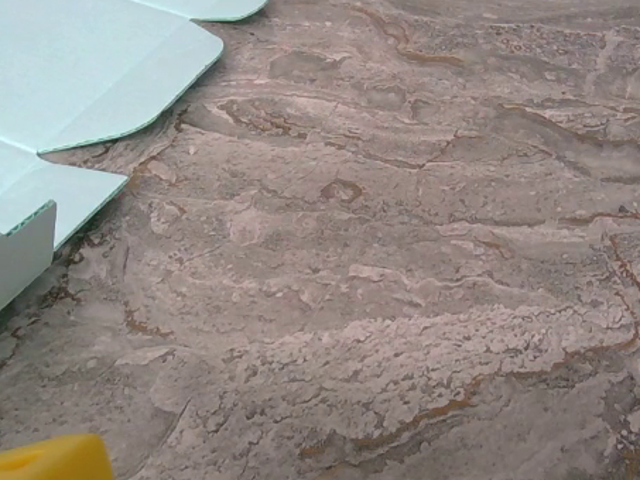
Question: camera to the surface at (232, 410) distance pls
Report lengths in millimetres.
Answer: 154 millimetres

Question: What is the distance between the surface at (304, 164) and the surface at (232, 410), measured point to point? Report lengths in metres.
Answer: 0.10 metres

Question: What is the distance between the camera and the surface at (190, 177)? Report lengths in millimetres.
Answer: 210 millimetres

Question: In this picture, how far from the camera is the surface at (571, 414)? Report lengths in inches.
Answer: 6 inches

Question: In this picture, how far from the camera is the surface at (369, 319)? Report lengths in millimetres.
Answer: 170 millimetres

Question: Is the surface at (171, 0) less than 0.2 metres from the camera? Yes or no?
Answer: no

